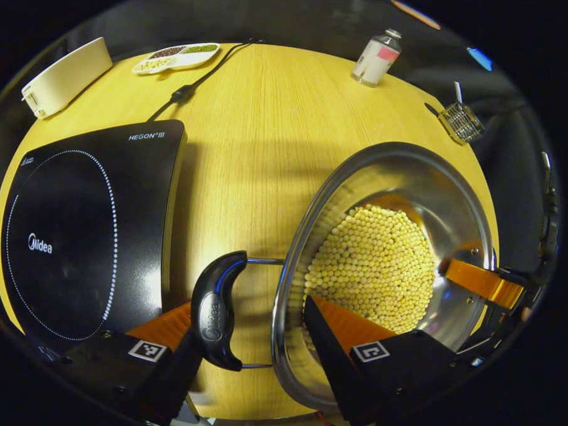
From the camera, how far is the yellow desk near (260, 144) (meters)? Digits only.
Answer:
0.192
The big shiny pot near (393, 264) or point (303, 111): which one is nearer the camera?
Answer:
big shiny pot near (393, 264)
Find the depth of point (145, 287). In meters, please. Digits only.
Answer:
0.095
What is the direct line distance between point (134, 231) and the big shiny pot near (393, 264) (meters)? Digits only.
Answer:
0.224
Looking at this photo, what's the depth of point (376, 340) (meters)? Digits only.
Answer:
0.076
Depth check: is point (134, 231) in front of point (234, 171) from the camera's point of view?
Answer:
Yes
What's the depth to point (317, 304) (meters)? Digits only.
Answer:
0.126
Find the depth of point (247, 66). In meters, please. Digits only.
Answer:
0.239
